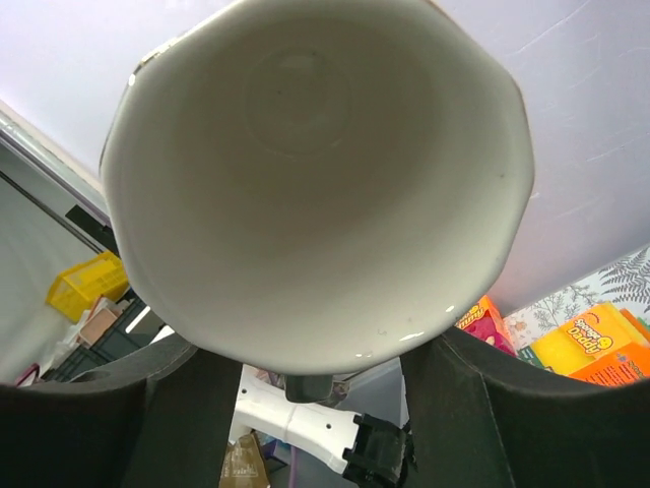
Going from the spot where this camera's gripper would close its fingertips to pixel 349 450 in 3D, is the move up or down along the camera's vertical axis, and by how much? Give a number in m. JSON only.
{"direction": "down", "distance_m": 0.232}

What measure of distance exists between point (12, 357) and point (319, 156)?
9.083 ft

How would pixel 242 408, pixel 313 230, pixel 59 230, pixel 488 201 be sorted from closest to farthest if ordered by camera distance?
pixel 488 201, pixel 313 230, pixel 242 408, pixel 59 230

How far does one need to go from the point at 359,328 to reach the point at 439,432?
0.03m

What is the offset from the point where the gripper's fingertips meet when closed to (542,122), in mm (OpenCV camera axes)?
(307, -196, 406)

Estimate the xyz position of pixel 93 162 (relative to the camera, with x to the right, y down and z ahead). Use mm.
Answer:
(-433, -161, 740)

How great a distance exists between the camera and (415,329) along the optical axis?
0.300ft

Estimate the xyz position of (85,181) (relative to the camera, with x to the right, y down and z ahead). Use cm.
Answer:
(-45.2, -12.6, 74.7)

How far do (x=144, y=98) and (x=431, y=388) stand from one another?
0.09 metres

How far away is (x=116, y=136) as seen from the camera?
6.6 cm

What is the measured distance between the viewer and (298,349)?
91 mm

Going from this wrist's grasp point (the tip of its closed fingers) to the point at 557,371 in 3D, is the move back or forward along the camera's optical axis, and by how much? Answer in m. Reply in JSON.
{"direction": "forward", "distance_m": 0.309}

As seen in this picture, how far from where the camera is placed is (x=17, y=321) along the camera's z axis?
90.89 inches

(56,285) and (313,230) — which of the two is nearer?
(313,230)

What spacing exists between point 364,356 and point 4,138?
87.0cm

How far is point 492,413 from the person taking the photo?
62 millimetres

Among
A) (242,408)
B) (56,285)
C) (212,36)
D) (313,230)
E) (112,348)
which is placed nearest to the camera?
(212,36)

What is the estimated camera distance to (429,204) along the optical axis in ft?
0.34

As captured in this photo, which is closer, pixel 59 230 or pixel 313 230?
pixel 313 230

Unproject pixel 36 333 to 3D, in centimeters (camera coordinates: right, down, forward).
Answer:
(-171.1, 50.5, 233.2)

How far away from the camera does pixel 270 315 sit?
9.8cm

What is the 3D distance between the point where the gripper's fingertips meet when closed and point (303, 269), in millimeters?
41

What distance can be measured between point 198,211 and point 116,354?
2.43 meters

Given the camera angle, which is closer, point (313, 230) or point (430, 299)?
point (430, 299)

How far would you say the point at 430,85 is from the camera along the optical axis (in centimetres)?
8.6

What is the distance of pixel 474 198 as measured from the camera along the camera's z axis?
3.51 inches

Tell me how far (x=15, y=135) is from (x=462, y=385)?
0.88m
